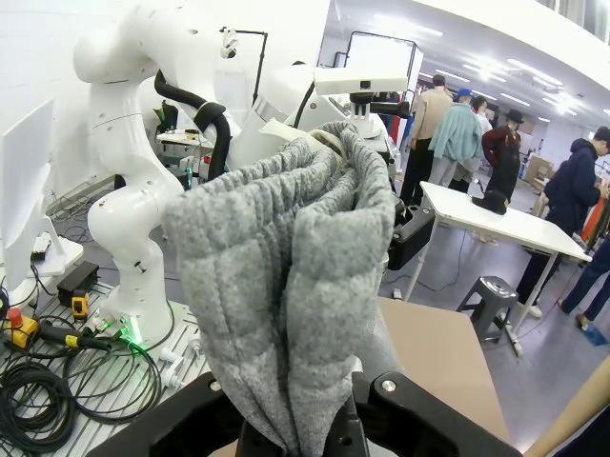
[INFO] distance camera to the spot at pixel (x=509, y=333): 2.21 metres
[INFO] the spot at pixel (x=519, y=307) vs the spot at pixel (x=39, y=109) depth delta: 1.92 metres
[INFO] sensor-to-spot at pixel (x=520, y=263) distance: 3.51 metres
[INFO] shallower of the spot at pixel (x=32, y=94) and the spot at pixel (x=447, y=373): the spot at pixel (x=447, y=373)
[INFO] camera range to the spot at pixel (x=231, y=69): 2.37 metres
